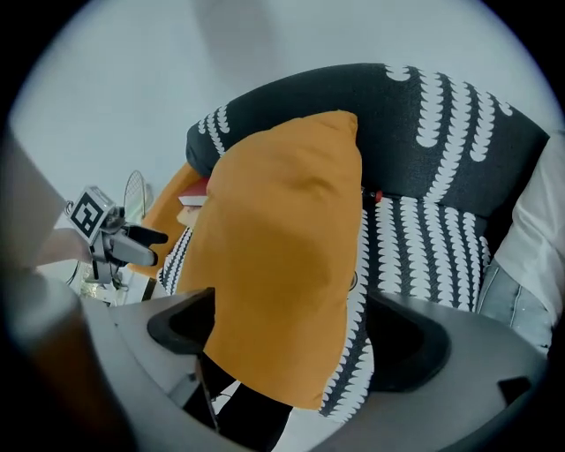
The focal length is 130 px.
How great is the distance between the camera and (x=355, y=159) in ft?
0.60

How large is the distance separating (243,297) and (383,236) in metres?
0.30

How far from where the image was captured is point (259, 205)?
18.4 cm

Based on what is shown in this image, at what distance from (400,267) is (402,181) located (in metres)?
0.20

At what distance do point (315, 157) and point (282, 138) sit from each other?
7.8cm

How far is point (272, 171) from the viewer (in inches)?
7.72

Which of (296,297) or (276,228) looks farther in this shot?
(276,228)

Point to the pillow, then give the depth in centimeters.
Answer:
(274, 266), 15.5 centimeters

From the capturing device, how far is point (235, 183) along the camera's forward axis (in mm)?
216

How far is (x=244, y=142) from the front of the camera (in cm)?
25.8

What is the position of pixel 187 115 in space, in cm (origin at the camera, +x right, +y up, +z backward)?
(-41.1, 47.1, -39.5)

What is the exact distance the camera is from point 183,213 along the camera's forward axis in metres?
0.51

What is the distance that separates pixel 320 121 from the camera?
0.20 m

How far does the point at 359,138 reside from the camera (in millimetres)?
234

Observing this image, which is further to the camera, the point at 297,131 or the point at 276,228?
the point at 297,131

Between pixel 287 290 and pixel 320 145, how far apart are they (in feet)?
0.69

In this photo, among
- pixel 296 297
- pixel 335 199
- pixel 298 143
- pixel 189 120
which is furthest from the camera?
pixel 189 120

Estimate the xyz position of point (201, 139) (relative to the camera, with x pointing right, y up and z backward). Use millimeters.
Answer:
(-328, 341, -428)
